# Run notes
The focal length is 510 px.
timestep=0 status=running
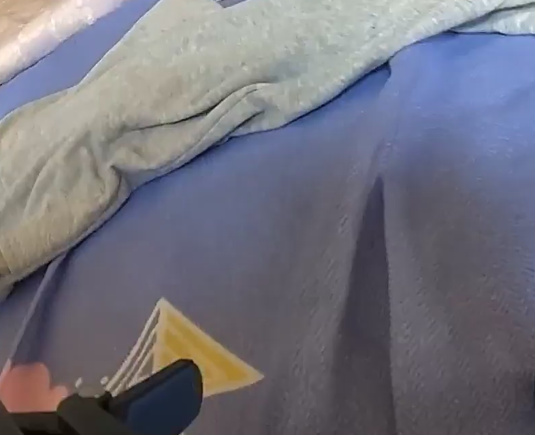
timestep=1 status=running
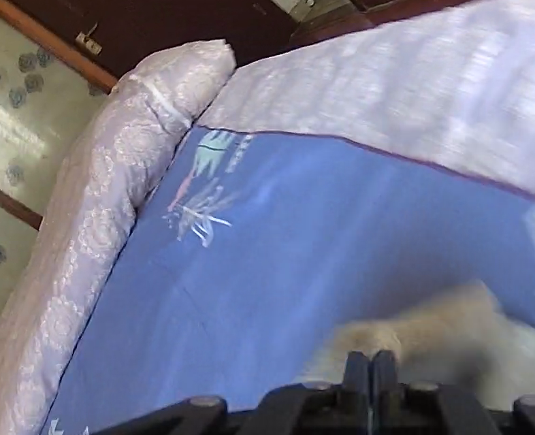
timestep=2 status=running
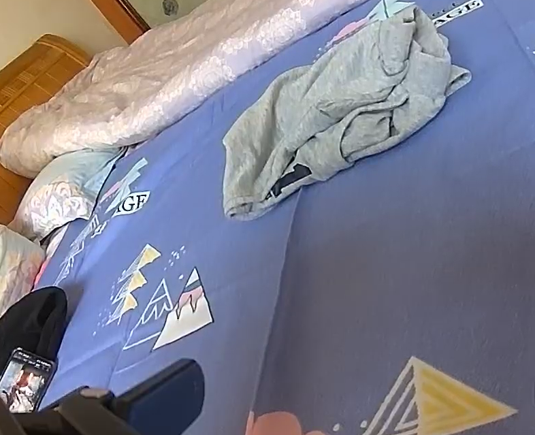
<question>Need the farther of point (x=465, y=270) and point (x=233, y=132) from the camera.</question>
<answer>Point (x=233, y=132)</answer>
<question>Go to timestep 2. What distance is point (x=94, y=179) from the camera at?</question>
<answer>Approx. 116.1 cm</answer>
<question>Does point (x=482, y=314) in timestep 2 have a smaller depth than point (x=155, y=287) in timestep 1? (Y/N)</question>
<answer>Y</answer>
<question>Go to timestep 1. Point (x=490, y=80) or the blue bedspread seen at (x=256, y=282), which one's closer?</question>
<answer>Point (x=490, y=80)</answer>
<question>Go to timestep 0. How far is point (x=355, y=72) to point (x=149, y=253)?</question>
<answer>Approx. 15.1 cm</answer>
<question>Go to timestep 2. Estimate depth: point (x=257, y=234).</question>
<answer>Approx. 50.0 cm</answer>
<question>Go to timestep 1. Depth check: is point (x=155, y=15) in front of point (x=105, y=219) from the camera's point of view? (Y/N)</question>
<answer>N</answer>
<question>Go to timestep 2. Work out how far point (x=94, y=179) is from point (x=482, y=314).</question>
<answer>Approx. 105.9 cm</answer>
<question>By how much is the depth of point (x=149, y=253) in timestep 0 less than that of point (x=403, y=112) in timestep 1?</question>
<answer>14.2 cm</answer>
